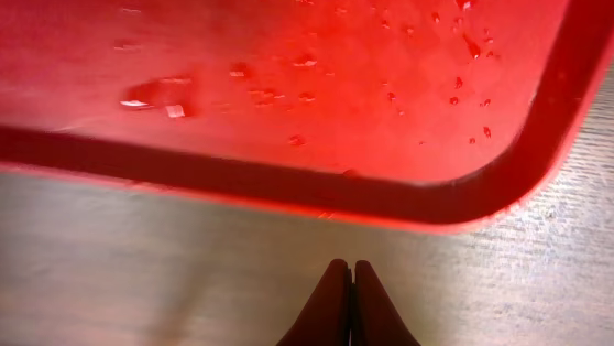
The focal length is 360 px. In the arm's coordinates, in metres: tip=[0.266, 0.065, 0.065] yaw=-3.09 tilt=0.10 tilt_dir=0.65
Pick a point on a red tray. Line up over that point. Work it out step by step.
Red tray: at (355, 85)
Going straight down, the gripper lands at: (363, 143)
Offset right in the image: about -0.005 m
Offset up in the image: about 0.027 m
Image right, in the arm's axes = (cos(yaw), sin(yaw)) = (cos(-3.09), sin(-3.09)) = (-0.999, -0.052)
Image up, in the arm's axes = (-sin(yaw), cos(yaw)) = (0.052, -0.999)
Move = offset right * image right + offset up * image up = -0.005 * (-0.999, -0.052) + 0.027 * (0.052, -0.999) = (0.006, -0.027) m
Goal = tip + move = (0.266, 0.065) + (0.006, -0.027) = (0.272, 0.038) m
Distance to move = sqrt(0.006^2 + (-0.027)^2) = 0.028 m
Lined up before the move (within 0.02 m)? 0.028 >= 0.02, so no
